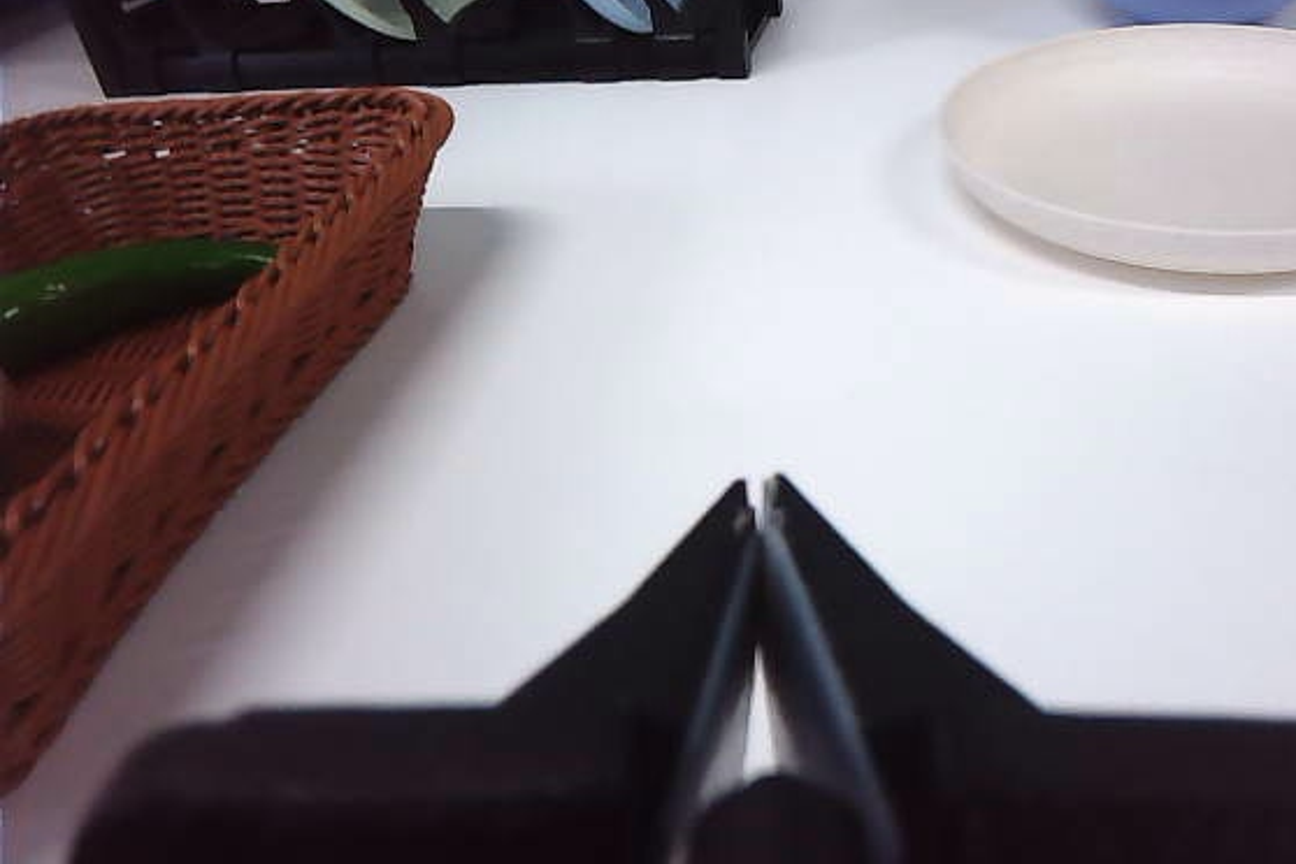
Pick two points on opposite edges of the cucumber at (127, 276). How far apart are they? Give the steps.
Physical size: about 2.9 cm
Edge pixels: (116, 246), (146, 327)
Size in pixels = sqrt((146 - 116)^2 + (327 - 246)^2) = 86 px
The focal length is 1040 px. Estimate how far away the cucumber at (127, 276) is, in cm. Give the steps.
Distance from the camera = focal length * physical size / size in pixels = 1040 * 2.9 / 86 = 35.1 cm
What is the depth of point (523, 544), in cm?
28.8
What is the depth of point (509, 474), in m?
0.314
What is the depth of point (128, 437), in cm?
24.4
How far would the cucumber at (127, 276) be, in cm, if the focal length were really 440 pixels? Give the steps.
Distance from the camera = focal length * physical size / size in pixels = 440 * 2.9 / 86 = 14.8 cm
